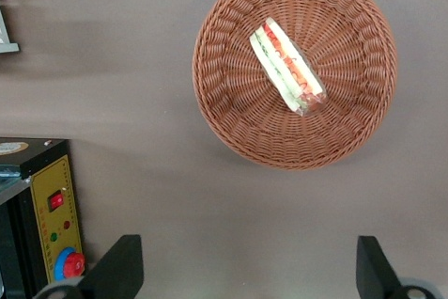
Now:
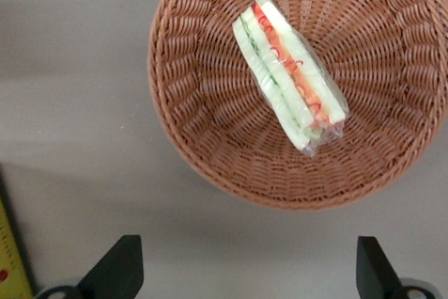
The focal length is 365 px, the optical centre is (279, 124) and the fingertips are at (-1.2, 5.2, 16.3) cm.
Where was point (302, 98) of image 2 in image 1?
[295, 80]
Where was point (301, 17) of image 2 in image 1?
[295, 33]
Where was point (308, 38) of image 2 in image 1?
[300, 46]
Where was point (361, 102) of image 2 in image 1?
[336, 93]
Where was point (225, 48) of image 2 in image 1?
[243, 54]
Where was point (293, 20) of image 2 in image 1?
[290, 35]
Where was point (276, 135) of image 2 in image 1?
[277, 117]
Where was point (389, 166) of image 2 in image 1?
[355, 136]
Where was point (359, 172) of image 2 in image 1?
[335, 142]
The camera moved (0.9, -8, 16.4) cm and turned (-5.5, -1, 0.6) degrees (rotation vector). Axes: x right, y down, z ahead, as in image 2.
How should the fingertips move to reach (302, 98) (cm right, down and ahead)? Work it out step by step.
In image 1: (295, 80)
Lens distortion: small
Without the rotation = (295, 80) rotated by (5.5, 1, -0.6) degrees = (301, 44)
Parallax in y = 44 − 98 = -54 px
Pixels from centre = 44 − 124 = -80 px
Depth = (focal length × move down − pixels from centre × move ahead) ÷ parallax = (365 × (-8) − (-80) × 16.4) ÷ (-54) = (-2920 − (-1312)) ÷ (-54) = -1608 ÷ (-54) = 29.8 cm
Right of the camera = (x − centre x) × depth ÷ focal length = (302 − 279) × 29.8 ÷ 365 = 1.9 cm
Down from the camera = (y − centre y) × depth ÷ focal length = (98 − 124) × 29.8 ÷ 365 = -2.1 cm
From the fingertips = (right, down, depth) − fingertips = (1.9, -2.1, 29.8) − (-1.2, 5.2, 16.3) = (3.1, -7.3, 13.5) cm
Between the fingers? no
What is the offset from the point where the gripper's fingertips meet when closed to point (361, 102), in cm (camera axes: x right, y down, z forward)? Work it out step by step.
In image 1: (336, 93)
Lens distortion: small
Without the rotation = (336, 93) rotated by (5.5, 1, -0.6) degrees = (343, 57)
Parallax in y = 57 − 102 = -45 px
Pixels from centre = 57 − 124 = -67 px
Depth = (focal length × move down − pixels from centre × move ahead) ÷ parallax = (365 × (-8) − (-67) × 16.4) ÷ (-45) = (-2920 − (-1098.8)) ÷ (-45) = -1821.2 ÷ (-45) = 40.5 cm
Right of the camera = (x − centre x) × depth ÷ focal length = (361 − 279) × 40.5 ÷ 365 = 9.1 cm
Down from the camera = (y − centre y) × depth ÷ focal length = (102 − 124) × 40.5 ÷ 365 = -2.4 cm
From the fingertips = (right, down, depth) − fingertips = (9.1, -2.4, 40.5) − (-1.2, 5.2, 16.3) = (10.3, -7.6, 24.2) cm
Between the fingers? no
